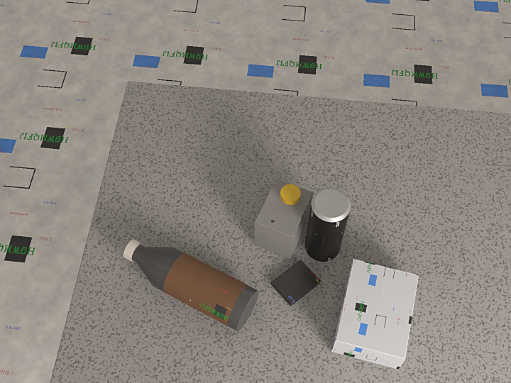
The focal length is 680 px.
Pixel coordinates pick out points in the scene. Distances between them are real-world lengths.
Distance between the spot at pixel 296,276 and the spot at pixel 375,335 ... 148 millimeters
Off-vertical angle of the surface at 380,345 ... 90°
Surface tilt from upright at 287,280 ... 90°
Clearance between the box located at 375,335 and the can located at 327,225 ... 29 millimeters
